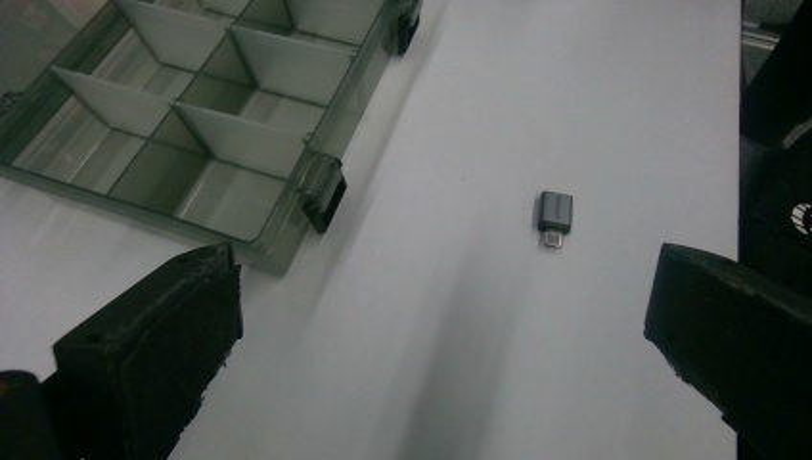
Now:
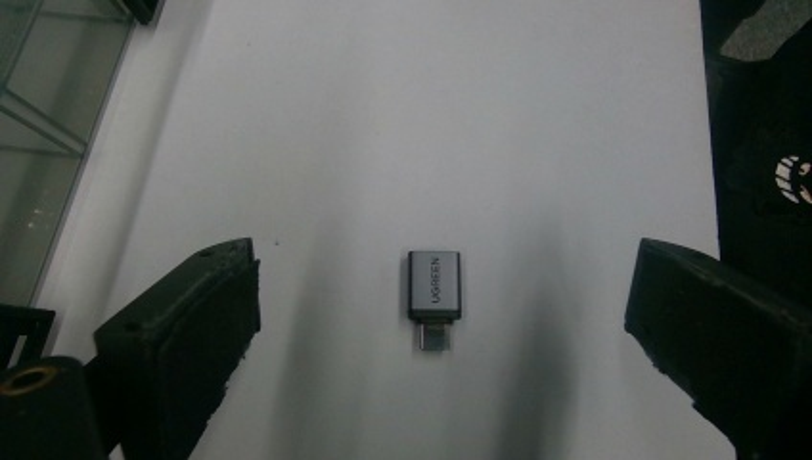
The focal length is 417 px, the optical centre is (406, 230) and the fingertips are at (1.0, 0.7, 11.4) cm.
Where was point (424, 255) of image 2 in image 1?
[552, 194]
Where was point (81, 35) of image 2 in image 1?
[354, 57]
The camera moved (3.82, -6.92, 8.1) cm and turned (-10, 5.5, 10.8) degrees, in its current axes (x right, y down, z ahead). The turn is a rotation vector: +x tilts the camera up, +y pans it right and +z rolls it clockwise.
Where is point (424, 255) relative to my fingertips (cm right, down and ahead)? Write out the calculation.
Match in image 1: (552, 194)
Lens distortion: small
Without the rotation = (552, 194) rotated by (10, -5.5, -10.8) degrees = (497, 98)
Parallax in y = 98 - 255 = -157 px
Pixels from centre = 98 - 230 = -132 px
Depth = (focal length * move down - pixels from centre * move ahead) / parallax = (417 * (-6.92) - (-132) * 8.1) / (-157) = (-2885.64 - (-1069.2)) / (-157) = -1816.44 / (-157) = 11.6 cm
Right of the camera = (x - centre x) * depth / focal length = (424 - 406) * 11.6 / 417 = 0.5 cm
Down from the camera = (y - centre y) * depth / focal length = (255 - 230) * 11.6 / 417 = 0.7 cm
Offset = (right, down, depth) - fingertips = (0.5, 0.7, 11.6) - (1.0, 0.7, 11.4) = (-0.5, 0.0, 0.2) cm
Between the fingers? yes
